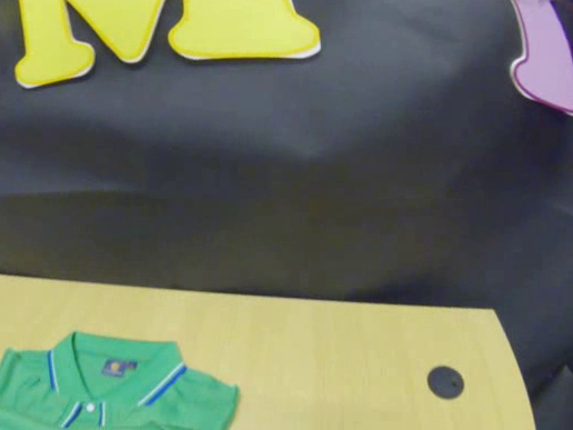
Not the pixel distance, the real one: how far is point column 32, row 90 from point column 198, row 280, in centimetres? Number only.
37.0

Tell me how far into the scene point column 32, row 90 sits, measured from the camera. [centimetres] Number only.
33.2

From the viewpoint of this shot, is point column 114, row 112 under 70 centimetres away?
Yes.

